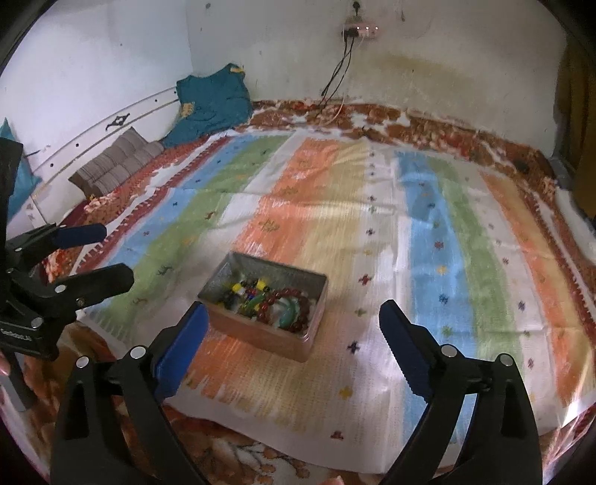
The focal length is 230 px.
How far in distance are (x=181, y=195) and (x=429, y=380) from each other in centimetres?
62.1

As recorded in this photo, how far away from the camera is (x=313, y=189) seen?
522 mm

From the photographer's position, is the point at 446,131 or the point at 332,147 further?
the point at 446,131

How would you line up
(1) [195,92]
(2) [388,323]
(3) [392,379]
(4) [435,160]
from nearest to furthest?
(2) [388,323] → (3) [392,379] → (4) [435,160] → (1) [195,92]

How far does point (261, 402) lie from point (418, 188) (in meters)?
0.562

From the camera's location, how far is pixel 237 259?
31.7 cm

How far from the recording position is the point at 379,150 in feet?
2.180

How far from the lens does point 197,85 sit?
94.8 centimetres

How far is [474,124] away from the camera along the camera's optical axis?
0.750m

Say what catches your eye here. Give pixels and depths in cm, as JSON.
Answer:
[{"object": "box", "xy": [260, 335], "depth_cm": 23.7}]

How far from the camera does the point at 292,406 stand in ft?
0.677

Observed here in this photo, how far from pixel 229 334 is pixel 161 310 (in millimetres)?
123

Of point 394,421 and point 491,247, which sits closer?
point 394,421

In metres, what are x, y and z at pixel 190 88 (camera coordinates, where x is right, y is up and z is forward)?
(-0.587, 0.853, 0.944)

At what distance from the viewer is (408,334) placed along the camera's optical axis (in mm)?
82

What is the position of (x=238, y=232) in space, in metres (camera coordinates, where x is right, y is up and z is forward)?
(-0.112, 0.022, 0.421)

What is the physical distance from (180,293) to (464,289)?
0.472m

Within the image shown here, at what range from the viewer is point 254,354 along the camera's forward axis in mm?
260
